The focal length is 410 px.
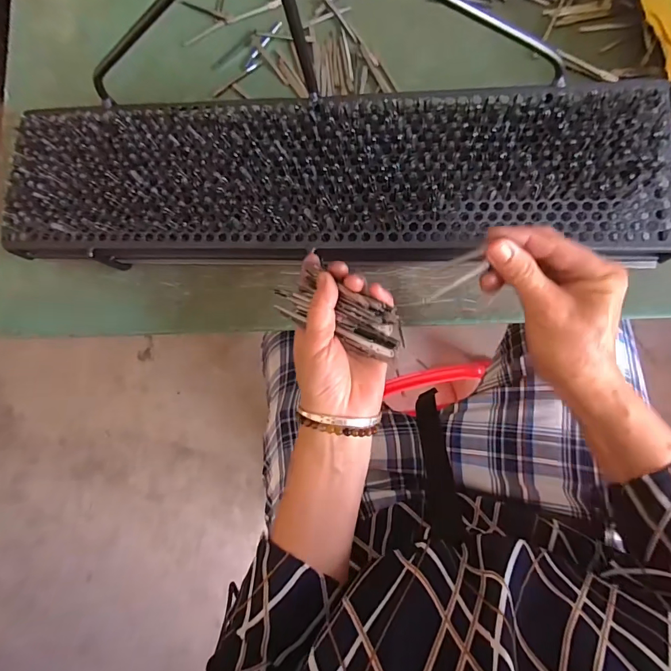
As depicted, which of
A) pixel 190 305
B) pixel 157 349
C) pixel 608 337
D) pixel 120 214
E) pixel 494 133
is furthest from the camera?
pixel 157 349

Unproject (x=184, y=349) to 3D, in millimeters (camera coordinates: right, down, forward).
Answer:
(-382, 34, 1063)

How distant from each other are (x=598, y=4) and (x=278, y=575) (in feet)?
1.996

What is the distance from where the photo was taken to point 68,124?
0.395 m

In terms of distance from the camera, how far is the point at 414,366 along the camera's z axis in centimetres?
101.5

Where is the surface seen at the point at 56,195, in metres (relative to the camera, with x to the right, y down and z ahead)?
(-0.258, -0.131, 0.387)

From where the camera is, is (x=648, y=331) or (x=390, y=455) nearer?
(x=390, y=455)

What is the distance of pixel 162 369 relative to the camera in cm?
109.1

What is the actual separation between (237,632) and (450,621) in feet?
0.490

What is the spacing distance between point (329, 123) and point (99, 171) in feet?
0.710

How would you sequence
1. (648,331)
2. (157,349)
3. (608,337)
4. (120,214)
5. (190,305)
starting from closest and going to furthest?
(608,337)
(120,214)
(190,305)
(648,331)
(157,349)

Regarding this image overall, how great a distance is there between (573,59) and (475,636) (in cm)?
50.7

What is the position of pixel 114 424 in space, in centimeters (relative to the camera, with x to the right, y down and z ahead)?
(-58.8, 23.4, 113.2)

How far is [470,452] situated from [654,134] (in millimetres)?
325

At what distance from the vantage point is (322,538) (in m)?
0.303

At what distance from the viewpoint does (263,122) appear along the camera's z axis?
0.363 meters

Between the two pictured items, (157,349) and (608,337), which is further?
(157,349)

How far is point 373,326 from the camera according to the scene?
307 mm

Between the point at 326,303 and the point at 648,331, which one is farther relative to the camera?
the point at 648,331

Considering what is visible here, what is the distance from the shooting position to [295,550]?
0.985 ft

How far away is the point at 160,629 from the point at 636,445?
1.308 meters

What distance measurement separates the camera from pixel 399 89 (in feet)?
1.404

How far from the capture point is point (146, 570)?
1141 millimetres
